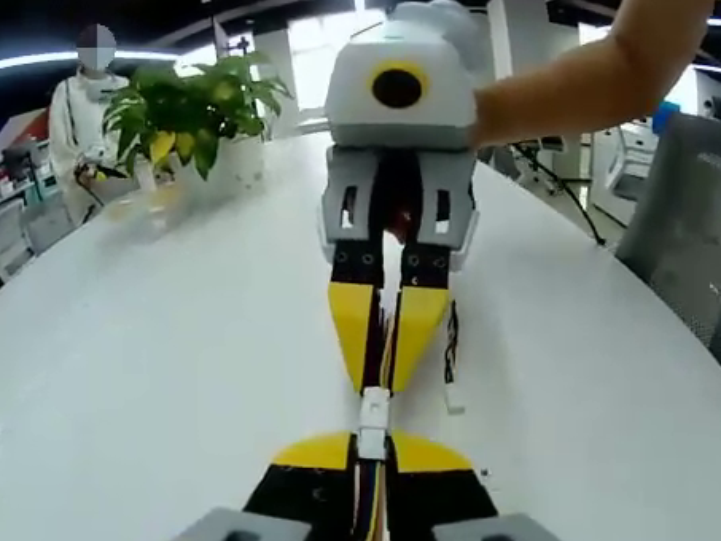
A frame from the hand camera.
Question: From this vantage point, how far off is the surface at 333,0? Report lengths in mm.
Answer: ~4049 mm

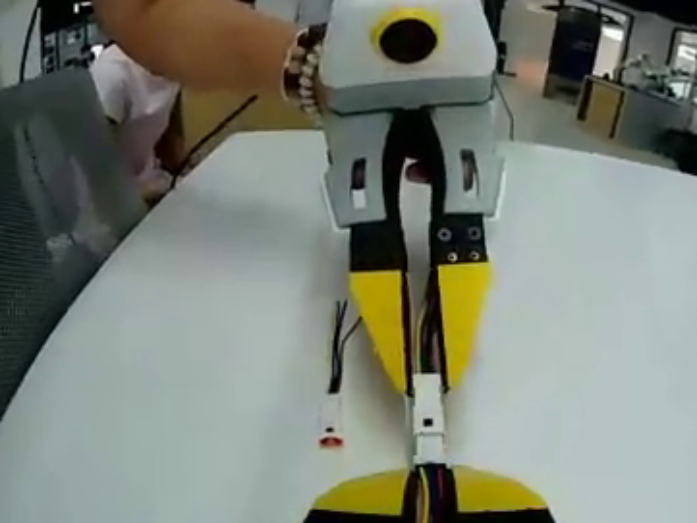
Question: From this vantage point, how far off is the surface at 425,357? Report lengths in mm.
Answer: ~159 mm

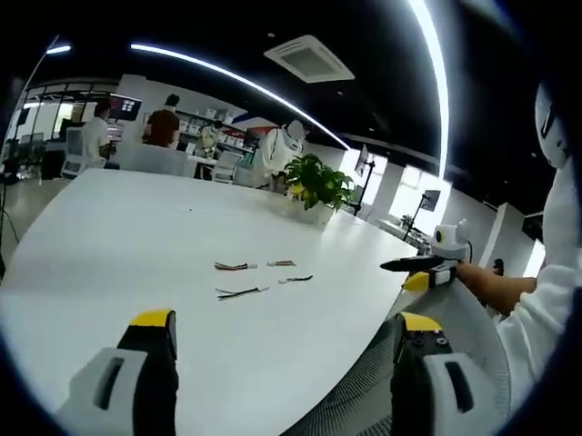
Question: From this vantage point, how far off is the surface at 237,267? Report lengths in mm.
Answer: ~364 mm

